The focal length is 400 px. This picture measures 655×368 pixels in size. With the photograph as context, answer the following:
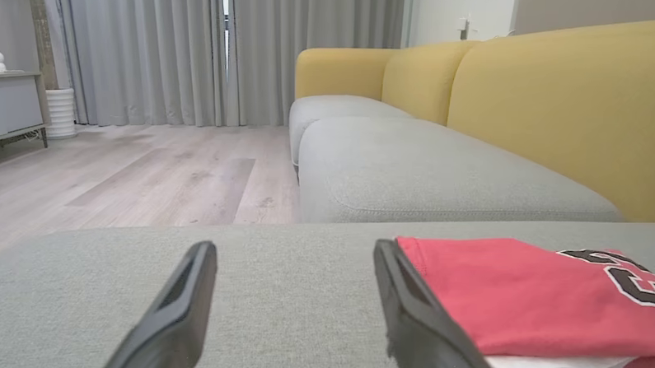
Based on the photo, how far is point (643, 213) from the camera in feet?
2.546

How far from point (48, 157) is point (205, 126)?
4.862ft

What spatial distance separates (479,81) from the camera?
1.505 metres

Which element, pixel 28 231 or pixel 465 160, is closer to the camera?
pixel 465 160

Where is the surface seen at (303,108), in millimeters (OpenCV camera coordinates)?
(-136, -415, 2261)

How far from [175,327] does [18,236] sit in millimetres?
1590

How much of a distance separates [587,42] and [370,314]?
100.5cm

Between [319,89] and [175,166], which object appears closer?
[175,166]

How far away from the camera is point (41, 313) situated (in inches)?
11.68

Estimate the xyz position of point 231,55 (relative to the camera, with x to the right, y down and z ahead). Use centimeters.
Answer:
(-84.9, -112.5, 357.7)

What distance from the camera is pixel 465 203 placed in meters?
0.722

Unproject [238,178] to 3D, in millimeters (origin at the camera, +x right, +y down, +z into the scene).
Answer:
(-457, -30, 2050)

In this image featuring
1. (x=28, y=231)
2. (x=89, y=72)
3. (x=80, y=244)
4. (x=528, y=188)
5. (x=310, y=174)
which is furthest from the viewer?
(x=89, y=72)

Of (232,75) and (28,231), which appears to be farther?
(232,75)

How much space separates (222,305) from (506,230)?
0.358 metres

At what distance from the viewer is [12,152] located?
240.1 cm

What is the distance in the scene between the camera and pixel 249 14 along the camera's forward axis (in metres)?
3.518

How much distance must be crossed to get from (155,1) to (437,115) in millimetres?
2782

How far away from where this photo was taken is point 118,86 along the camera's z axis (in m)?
3.533

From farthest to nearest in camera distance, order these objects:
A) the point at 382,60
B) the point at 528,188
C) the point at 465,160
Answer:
the point at 382,60
the point at 465,160
the point at 528,188

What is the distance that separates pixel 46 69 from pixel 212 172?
5.819 feet

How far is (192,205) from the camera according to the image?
5.354ft

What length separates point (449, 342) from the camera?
0.073 meters
